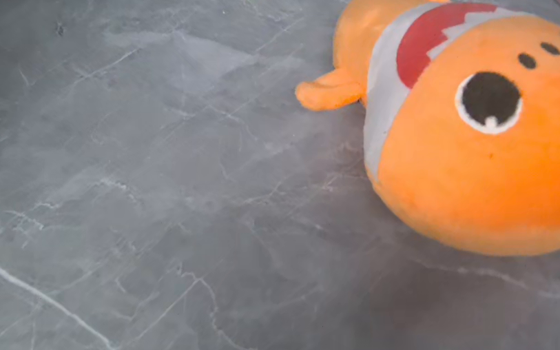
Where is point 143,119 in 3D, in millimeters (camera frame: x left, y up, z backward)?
(90, 36, -316)

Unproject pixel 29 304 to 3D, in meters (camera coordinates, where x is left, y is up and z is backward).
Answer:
(0.131, -0.063, -0.256)

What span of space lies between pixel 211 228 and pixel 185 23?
6.88 inches

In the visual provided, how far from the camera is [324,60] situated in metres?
0.32

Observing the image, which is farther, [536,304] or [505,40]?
[536,304]

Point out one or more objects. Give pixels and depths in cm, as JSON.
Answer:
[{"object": "orange plush", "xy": [497, 140], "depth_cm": 16.6}]

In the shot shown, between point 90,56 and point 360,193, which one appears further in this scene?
point 90,56

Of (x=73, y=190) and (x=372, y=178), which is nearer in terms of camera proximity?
(x=372, y=178)

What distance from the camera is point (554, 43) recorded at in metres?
0.17

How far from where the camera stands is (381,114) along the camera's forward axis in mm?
199

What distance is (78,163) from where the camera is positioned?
30.3cm

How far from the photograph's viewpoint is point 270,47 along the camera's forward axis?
0.34 m

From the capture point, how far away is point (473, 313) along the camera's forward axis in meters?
0.22

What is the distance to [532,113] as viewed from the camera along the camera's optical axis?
0.533 ft

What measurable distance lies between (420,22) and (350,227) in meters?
0.11

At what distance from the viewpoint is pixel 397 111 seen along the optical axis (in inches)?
7.48

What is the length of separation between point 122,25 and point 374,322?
286mm

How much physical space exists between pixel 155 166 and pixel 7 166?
0.325ft
